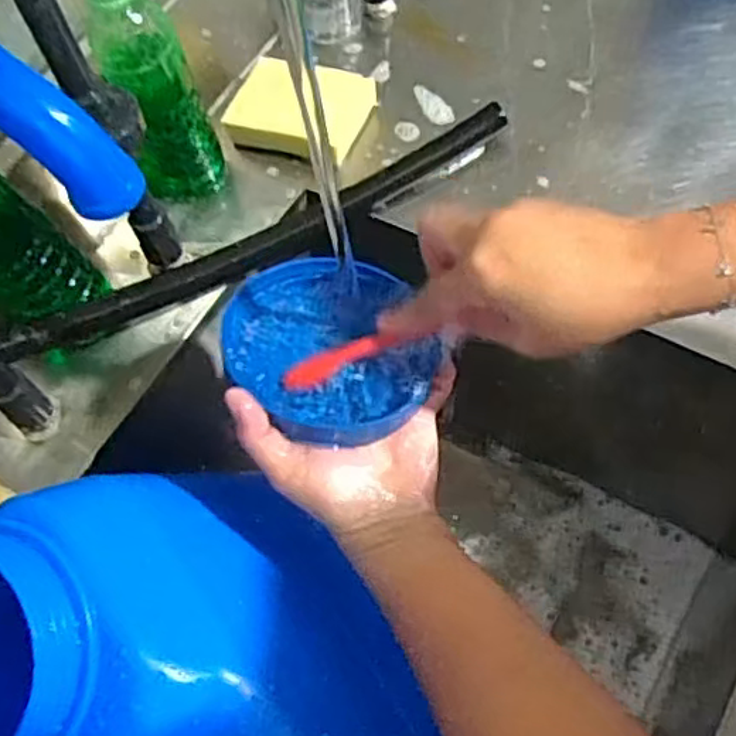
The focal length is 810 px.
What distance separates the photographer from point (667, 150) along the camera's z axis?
63.0 centimetres

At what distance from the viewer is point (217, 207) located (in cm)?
66.2

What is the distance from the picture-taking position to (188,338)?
24.36 inches

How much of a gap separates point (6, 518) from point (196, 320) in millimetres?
230

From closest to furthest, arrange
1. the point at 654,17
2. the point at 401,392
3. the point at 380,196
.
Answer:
1. the point at 401,392
2. the point at 380,196
3. the point at 654,17

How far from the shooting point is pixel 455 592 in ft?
1.288

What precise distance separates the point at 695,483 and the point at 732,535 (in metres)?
0.060

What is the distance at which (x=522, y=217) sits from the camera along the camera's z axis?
15.57 inches

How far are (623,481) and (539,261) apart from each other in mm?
478

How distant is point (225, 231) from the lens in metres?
0.649

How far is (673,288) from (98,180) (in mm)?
257

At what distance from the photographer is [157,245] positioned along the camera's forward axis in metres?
0.599

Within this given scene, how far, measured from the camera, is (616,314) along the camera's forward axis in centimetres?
37.5

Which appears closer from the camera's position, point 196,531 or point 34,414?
point 196,531

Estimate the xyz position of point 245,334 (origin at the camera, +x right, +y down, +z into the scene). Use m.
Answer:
(-0.070, -0.018, 0.474)

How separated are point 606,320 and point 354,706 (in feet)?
0.803

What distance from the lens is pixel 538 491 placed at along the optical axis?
823mm

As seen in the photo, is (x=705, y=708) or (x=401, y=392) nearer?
(x=401, y=392)

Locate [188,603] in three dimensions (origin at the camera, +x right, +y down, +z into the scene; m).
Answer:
(-0.092, 0.121, 0.413)

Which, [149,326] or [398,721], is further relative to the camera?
[149,326]

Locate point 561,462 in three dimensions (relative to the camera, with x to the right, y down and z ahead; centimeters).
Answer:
(19.9, 9.7, 81.5)

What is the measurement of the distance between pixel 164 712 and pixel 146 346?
11.87 inches

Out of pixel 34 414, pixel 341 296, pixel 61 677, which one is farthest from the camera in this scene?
pixel 34 414
